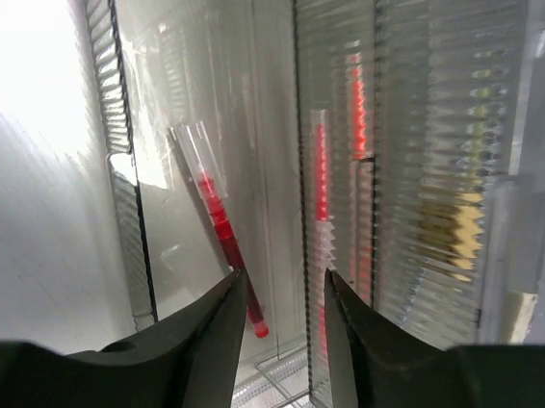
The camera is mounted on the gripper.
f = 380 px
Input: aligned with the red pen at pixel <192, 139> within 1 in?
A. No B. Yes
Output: A.
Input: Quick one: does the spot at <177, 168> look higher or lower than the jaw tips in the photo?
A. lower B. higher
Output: B.
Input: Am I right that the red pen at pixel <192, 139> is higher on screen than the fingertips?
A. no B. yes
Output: B.
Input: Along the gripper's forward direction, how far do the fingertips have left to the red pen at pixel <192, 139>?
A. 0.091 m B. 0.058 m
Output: A.
